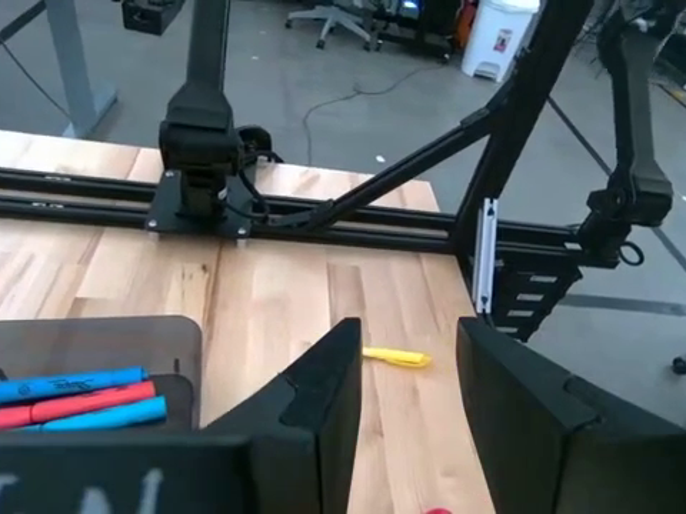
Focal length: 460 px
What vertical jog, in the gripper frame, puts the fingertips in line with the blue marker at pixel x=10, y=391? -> Move 181 millimetres down.
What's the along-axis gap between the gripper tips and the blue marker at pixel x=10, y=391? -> Close to 229 millimetres.
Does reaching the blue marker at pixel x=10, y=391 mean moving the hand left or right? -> Left for the blue marker at pixel x=10, y=391.
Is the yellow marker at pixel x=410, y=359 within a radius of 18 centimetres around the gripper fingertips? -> no
